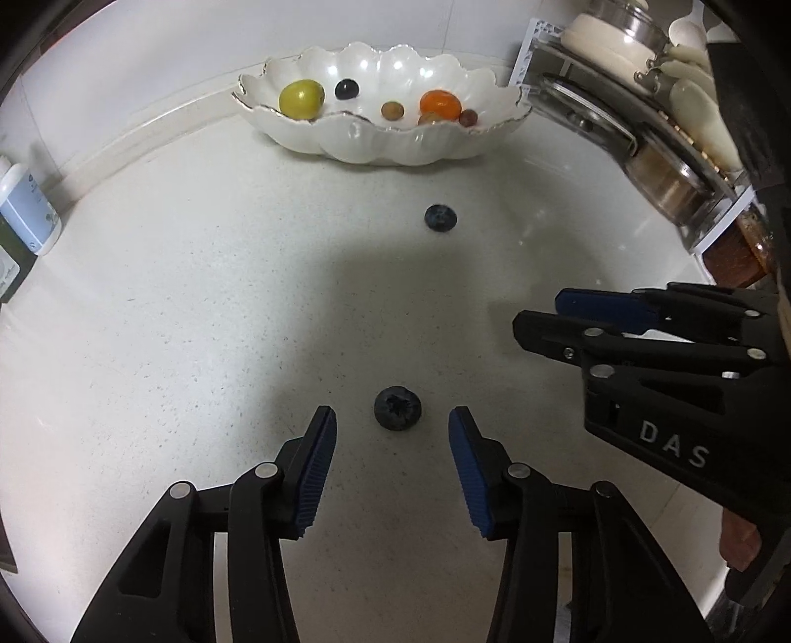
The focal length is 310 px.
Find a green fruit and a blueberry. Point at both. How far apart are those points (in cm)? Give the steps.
Green fruit: at (300, 99), depth ≈ 21.8 cm
Blueberry: at (396, 407), depth ≈ 13.9 cm
Gap across the image ≈ 27.6 cm
Depth gap = 21.8 − 13.9 = 7.9 cm
Straight-line distance = √(gap across the image² + depth gap²) = √(27.6² + 7.9²) = 28.7 cm
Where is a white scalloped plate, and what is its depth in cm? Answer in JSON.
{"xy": [350, 130], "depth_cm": 16.1}
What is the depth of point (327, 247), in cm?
19.1
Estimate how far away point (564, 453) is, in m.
0.15
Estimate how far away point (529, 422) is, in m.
0.15
